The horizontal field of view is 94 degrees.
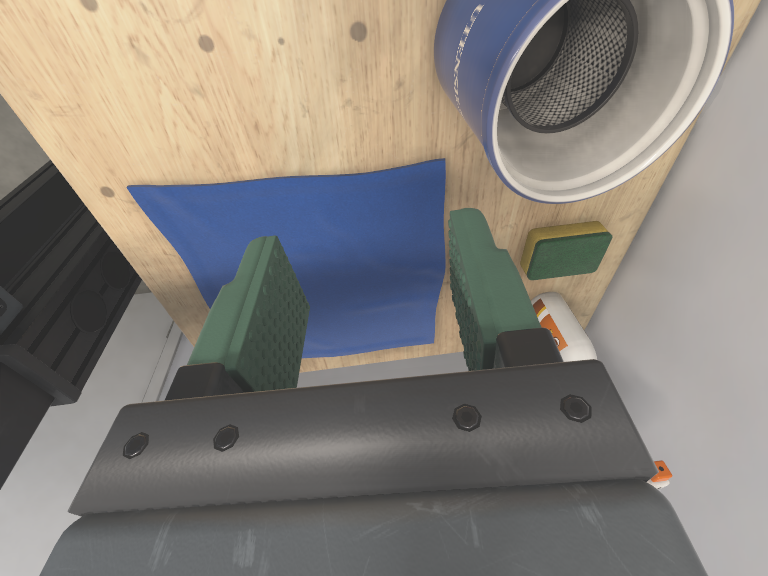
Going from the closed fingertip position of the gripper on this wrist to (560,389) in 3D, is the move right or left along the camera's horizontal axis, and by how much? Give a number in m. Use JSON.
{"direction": "right", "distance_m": 0.035}

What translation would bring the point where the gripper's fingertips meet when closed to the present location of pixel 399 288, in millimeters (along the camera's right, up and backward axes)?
(26, -9, -369)

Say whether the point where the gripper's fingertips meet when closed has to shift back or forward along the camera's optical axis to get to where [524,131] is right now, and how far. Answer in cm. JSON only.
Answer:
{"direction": "forward", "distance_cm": 16.8}

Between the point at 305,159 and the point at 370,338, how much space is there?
0.306 m

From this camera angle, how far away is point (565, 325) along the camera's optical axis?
492 millimetres

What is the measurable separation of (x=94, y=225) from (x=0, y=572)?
1037 mm

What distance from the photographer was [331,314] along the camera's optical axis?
523mm

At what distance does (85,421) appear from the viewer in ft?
3.925

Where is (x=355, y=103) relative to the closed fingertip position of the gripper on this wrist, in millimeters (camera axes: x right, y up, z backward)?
(-22, 161, -198)

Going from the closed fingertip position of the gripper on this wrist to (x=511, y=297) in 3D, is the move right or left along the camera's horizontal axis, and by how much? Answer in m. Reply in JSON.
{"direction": "right", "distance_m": 0.035}

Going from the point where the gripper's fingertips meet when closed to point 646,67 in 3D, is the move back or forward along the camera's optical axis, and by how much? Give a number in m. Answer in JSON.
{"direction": "forward", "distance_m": 0.094}

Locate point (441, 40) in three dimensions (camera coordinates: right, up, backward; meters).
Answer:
(0.045, 0.193, -0.278)

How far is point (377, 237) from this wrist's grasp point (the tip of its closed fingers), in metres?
0.308

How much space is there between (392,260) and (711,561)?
0.532m

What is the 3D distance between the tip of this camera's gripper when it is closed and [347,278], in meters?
0.348

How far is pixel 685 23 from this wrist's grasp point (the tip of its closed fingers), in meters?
0.217

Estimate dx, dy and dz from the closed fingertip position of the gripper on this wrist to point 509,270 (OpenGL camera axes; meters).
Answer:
(0.037, -0.004, 0.040)

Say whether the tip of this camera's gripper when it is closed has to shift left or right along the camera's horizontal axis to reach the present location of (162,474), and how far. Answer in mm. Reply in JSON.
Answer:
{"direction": "left", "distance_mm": 34}

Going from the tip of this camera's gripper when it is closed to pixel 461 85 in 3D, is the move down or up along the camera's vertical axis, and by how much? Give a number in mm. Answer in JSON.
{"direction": "up", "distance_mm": 127}

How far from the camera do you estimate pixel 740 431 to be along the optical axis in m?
0.375
